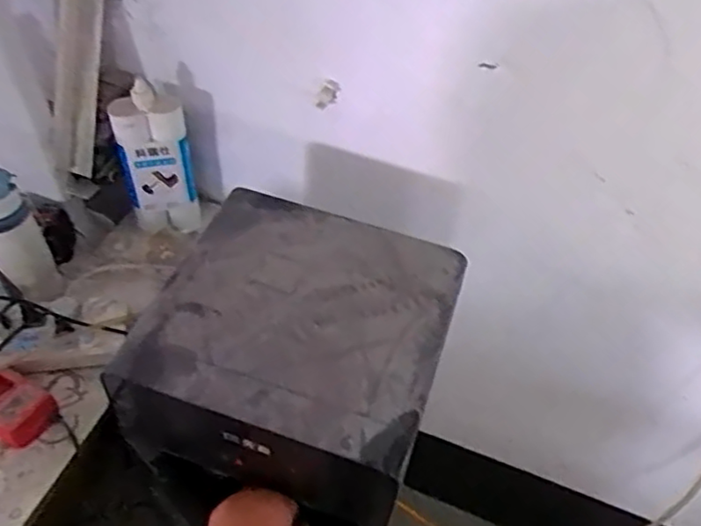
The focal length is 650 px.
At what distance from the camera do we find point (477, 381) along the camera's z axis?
3.607 feet

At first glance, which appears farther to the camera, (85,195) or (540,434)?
(540,434)

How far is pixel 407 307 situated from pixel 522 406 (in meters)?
0.54

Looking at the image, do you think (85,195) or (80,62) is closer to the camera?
(80,62)

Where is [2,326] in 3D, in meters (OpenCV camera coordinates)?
(-0.438, 0.080, 0.824)

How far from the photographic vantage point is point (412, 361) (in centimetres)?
65.5

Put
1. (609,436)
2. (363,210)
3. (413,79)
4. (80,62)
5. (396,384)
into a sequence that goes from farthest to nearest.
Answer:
(609,436), (363,210), (80,62), (413,79), (396,384)

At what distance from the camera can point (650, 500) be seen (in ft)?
3.93

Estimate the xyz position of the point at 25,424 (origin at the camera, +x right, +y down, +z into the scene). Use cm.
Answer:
(-38.8, 19.3, 78.3)

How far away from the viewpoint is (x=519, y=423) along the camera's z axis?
1156 millimetres

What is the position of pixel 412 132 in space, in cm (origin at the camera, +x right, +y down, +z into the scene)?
(8.5, -17.7, 88.8)

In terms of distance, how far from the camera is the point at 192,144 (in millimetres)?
1020

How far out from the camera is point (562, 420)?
111.2cm

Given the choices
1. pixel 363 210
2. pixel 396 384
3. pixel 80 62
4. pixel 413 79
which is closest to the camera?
pixel 396 384

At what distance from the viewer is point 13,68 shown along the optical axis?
0.96 meters

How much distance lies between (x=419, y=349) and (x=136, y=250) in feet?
1.81

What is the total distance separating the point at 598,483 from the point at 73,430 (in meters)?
0.92

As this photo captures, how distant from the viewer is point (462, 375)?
1.10 m

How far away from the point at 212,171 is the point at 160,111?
14.5cm

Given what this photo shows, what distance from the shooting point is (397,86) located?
825 millimetres

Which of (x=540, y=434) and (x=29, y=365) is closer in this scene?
(x=29, y=365)

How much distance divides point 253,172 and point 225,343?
43.6 cm

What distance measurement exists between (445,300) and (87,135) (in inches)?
22.95
